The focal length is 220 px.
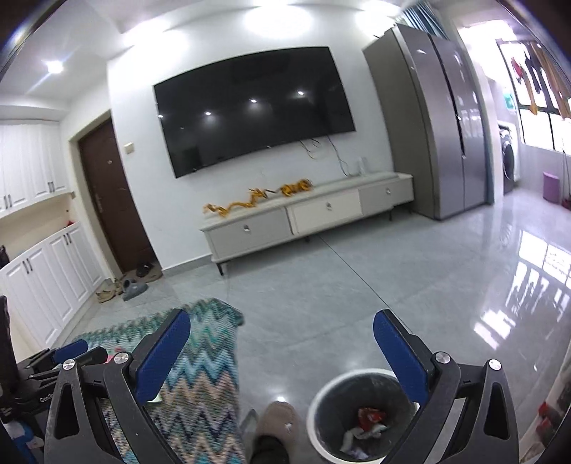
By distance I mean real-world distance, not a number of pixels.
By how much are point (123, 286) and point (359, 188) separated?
2396 mm

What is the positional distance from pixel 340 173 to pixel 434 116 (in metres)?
1.002

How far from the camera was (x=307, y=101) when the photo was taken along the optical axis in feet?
4.875

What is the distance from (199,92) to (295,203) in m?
1.187

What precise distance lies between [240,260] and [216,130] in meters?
1.085

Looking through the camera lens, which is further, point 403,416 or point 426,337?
point 426,337

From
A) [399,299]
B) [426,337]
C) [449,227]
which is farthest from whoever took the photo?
[449,227]

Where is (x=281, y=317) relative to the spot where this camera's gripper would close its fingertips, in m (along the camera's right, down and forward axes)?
(-0.005, 0.315, 0.966)

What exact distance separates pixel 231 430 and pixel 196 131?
1767 mm

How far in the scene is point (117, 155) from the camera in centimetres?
184.3

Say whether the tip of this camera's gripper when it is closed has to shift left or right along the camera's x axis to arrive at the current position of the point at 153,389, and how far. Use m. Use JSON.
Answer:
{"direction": "left", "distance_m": 0.055}

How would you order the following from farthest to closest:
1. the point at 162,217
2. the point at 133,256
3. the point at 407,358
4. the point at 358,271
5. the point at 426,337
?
1. the point at 133,256
2. the point at 162,217
3. the point at 358,271
4. the point at 426,337
5. the point at 407,358

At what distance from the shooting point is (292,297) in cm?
122.7

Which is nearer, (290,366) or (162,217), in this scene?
(290,366)

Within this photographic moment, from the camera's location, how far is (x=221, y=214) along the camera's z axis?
1630mm

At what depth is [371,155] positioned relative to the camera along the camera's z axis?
5.954ft

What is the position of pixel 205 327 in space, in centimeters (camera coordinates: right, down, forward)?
(-15.8, 16.1, 41.3)

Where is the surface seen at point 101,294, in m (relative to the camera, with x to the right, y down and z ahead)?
(-1.941, 0.486, 1.733)

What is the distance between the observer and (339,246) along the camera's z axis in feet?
5.332

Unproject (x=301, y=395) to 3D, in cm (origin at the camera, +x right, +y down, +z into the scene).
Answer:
(7.0, 53.2, 66.9)

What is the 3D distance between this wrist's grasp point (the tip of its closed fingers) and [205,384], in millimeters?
263

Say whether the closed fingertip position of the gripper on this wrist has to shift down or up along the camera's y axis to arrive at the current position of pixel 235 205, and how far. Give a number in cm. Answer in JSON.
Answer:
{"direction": "up", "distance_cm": 37.8}

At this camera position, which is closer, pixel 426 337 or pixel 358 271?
pixel 426 337

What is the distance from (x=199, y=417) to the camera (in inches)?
8.91

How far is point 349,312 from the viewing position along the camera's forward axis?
3.278 ft

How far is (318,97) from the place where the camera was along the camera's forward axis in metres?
1.481

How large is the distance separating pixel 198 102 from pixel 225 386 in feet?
5.873
